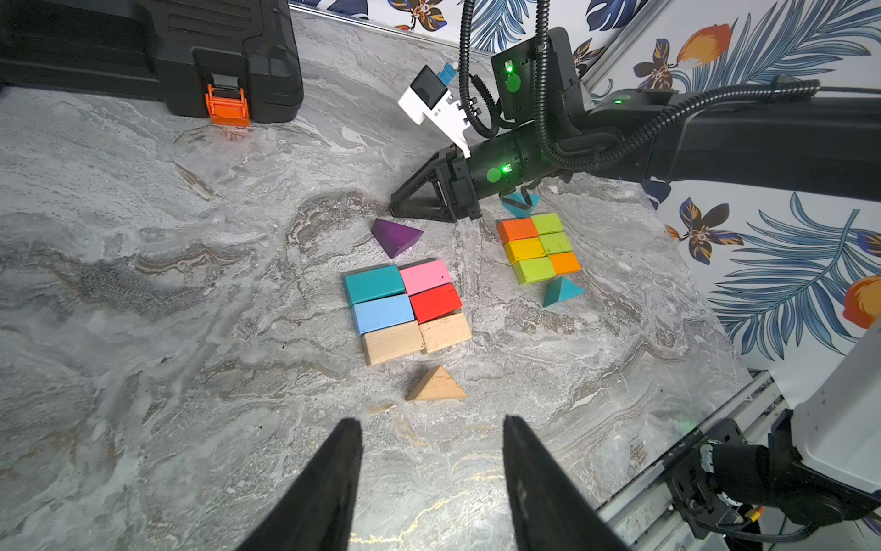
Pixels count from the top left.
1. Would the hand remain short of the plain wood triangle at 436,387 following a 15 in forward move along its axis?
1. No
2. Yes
1.
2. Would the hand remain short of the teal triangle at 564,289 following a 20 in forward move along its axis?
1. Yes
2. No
2.
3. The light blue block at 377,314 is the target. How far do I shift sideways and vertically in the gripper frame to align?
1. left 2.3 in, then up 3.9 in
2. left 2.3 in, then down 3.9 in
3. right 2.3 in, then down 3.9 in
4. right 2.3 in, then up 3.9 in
2.
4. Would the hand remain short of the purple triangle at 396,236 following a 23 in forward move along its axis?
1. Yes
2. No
2.
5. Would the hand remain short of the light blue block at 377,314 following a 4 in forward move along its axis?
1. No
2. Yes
2.
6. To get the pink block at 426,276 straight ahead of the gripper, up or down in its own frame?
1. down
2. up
1.
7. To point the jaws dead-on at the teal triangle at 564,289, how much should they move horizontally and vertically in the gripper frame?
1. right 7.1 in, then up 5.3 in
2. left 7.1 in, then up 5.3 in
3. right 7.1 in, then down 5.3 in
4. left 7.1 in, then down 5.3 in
3.
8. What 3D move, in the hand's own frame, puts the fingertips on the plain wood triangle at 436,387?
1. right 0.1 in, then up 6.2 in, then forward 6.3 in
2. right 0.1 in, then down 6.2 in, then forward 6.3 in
2.
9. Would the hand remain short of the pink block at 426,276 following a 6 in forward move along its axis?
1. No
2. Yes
2.
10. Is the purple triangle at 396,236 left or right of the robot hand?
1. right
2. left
2.
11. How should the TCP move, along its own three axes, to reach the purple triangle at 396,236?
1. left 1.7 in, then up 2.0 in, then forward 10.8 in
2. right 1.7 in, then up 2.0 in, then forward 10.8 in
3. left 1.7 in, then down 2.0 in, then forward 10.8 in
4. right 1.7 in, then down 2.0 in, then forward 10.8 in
3.
